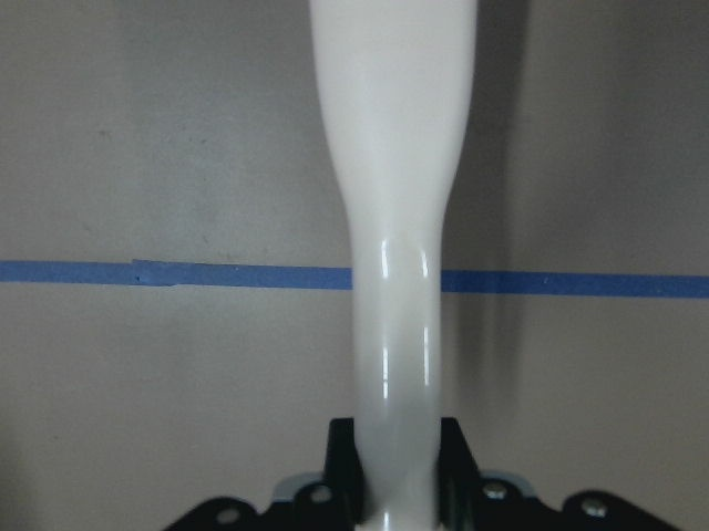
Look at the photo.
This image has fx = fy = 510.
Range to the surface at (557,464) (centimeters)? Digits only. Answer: 23.7
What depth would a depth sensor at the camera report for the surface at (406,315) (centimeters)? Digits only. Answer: 12.8
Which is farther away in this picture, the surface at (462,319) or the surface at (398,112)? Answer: surface at (462,319)
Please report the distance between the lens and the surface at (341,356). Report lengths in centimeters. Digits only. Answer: 22.3
